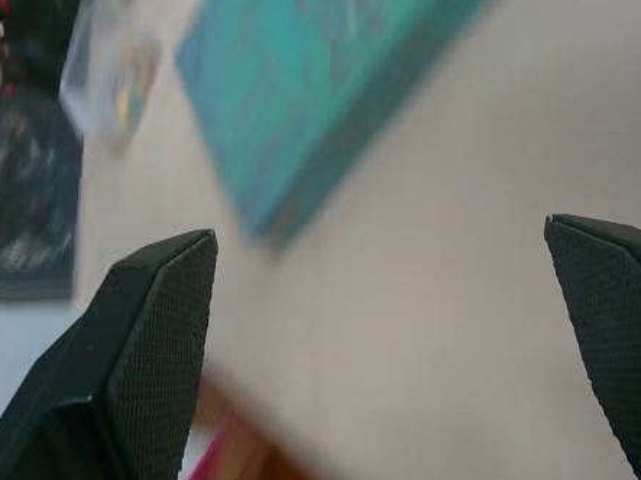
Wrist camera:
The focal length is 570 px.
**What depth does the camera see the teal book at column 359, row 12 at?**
Approximately 239 mm

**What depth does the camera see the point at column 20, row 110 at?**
Approximately 927 mm

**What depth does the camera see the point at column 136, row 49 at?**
Approximately 484 mm

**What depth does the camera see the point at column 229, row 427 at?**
Approximately 339 mm

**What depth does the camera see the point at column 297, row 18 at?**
Approximately 272 mm

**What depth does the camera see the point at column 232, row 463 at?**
Approximately 330 mm

